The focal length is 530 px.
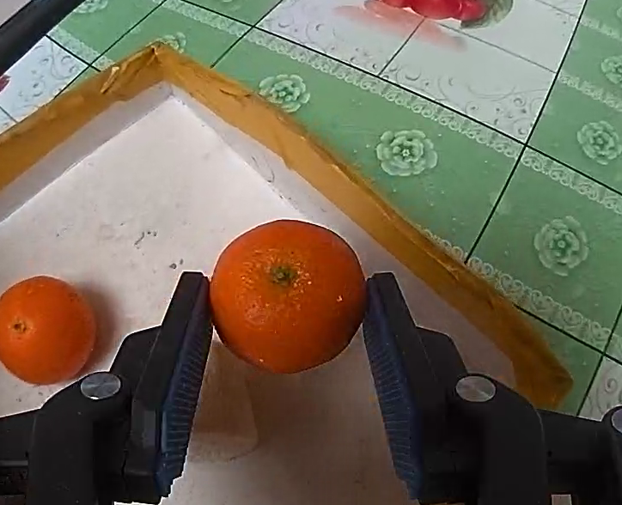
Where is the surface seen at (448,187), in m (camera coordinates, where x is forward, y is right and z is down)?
(0.186, 0.050, -0.022)

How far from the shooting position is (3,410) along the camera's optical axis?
0.520ft

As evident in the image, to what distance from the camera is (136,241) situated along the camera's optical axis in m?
0.184

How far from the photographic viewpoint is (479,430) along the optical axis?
0.075 meters

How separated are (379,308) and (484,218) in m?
0.087

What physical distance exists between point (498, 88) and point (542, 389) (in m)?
0.137

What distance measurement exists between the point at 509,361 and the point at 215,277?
76 mm

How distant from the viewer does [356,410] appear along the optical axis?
15.4 centimetres

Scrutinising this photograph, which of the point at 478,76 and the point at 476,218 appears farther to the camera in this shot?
the point at 478,76

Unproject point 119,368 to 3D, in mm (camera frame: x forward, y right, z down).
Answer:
(90, -34, 22)

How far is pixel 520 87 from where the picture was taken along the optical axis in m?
0.204

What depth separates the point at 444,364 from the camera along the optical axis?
9.4 centimetres

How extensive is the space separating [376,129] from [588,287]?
10.0 cm

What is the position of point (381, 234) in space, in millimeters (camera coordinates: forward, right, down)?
(144, 19, -5)

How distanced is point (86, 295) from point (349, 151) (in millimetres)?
111

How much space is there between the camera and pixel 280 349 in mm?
110

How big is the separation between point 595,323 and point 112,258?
169mm

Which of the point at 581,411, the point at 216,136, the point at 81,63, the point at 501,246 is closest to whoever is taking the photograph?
the point at 581,411

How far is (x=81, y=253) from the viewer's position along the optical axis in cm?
18.3

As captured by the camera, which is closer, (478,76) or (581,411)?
(581,411)

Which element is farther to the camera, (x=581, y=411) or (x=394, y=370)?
(x=581, y=411)

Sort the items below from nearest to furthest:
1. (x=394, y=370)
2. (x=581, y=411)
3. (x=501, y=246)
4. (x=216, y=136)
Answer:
(x=394, y=370) < (x=581, y=411) < (x=501, y=246) < (x=216, y=136)

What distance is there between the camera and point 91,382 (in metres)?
0.081
